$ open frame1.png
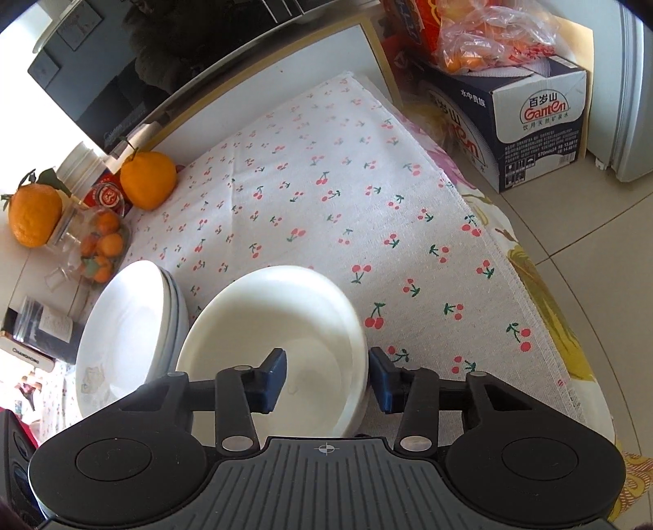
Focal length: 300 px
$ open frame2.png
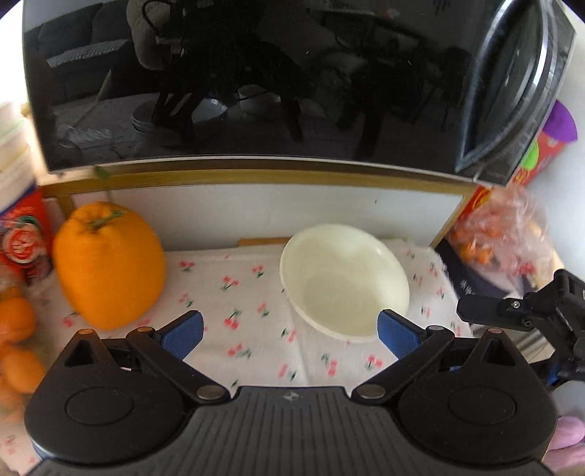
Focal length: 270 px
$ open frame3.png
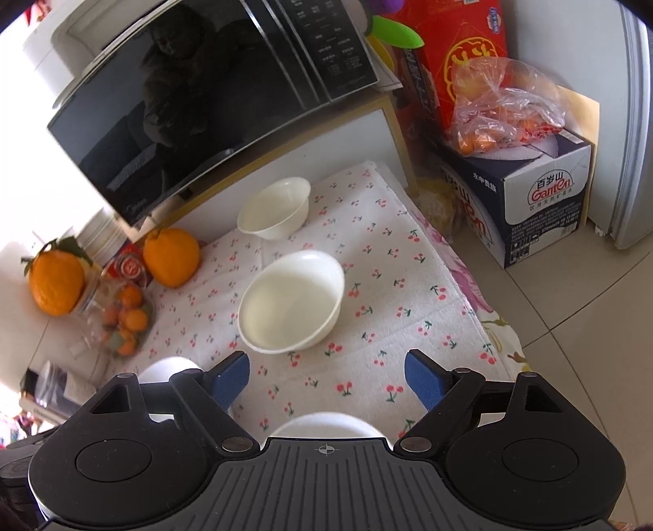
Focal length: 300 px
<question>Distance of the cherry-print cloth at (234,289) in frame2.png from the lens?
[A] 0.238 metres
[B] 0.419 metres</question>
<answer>A</answer>
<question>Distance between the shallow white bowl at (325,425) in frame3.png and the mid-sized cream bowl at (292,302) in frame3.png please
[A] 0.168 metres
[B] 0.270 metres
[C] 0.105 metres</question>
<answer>A</answer>
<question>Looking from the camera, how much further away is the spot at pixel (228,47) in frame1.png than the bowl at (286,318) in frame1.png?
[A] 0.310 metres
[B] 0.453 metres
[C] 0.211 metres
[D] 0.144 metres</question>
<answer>D</answer>
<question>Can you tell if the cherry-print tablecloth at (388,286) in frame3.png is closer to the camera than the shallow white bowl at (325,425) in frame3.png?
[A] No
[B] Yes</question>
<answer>A</answer>
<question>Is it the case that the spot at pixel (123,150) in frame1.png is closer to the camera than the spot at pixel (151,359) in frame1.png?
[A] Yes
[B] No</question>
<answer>B</answer>
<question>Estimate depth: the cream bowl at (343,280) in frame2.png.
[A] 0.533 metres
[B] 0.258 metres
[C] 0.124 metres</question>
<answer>B</answer>
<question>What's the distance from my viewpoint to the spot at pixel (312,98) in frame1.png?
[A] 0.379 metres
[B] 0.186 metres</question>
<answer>A</answer>
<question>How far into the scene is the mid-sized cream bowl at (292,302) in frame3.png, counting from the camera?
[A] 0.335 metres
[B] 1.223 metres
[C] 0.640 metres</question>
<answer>A</answer>
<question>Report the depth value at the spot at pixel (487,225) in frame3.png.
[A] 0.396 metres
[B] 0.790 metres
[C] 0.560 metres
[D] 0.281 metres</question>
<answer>C</answer>
